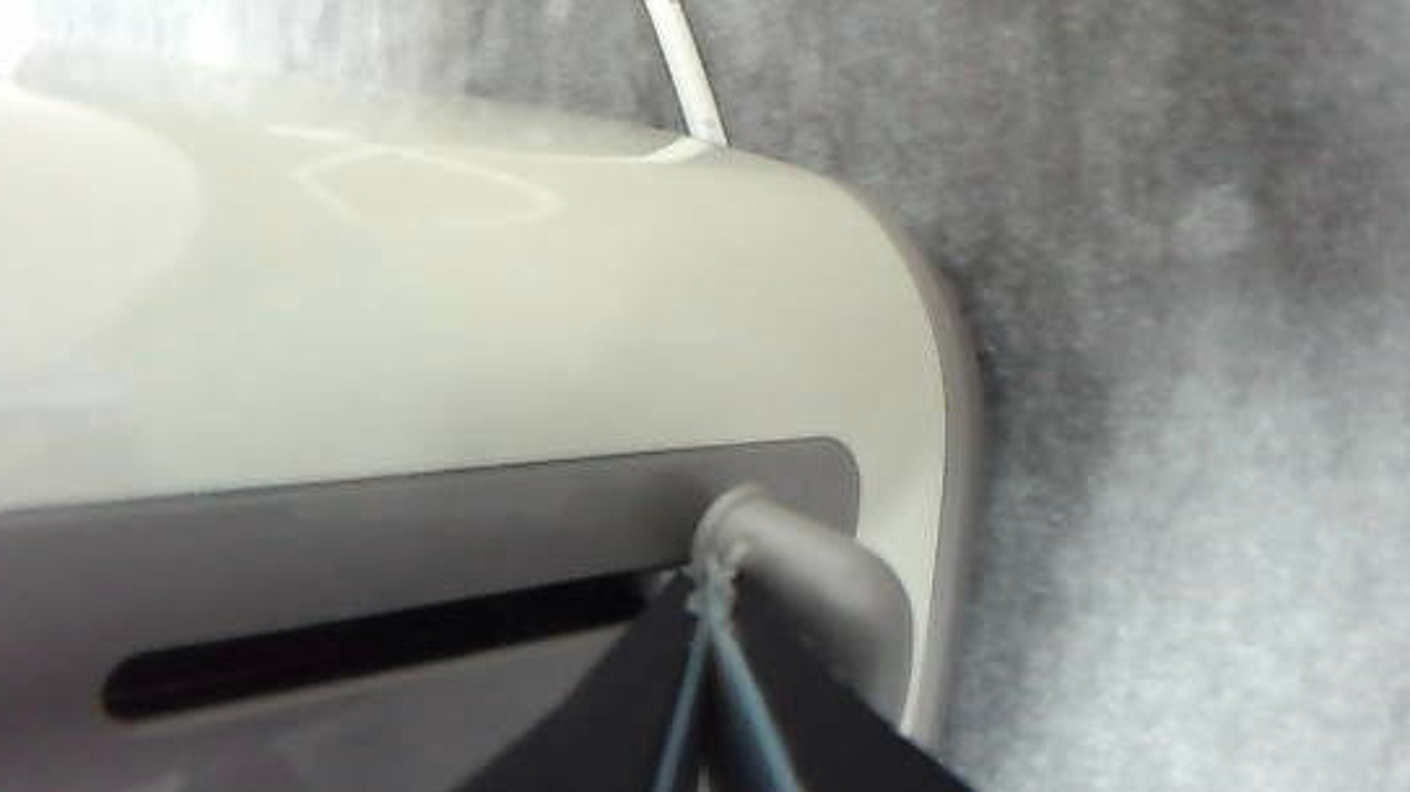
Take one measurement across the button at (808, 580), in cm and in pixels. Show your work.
Real span ≈ 3.1 cm
Edge pixels: (712, 506), (918, 665)
Span in pixels = √((918 − 712)² + (665 − 506)²) = 260 px
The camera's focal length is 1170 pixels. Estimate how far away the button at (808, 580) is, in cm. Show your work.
Depth = focal length × real span ÷ span in pixels = 1170 × 3.1 ÷ 260 = 13.9 cm
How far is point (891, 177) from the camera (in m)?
0.22
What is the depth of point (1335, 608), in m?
0.16
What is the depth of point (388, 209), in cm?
13.3
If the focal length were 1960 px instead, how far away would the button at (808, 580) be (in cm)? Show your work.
Depth = focal length × real span ÷ span in pixels = 1960 × 3.1 ÷ 260 = 23.4 cm
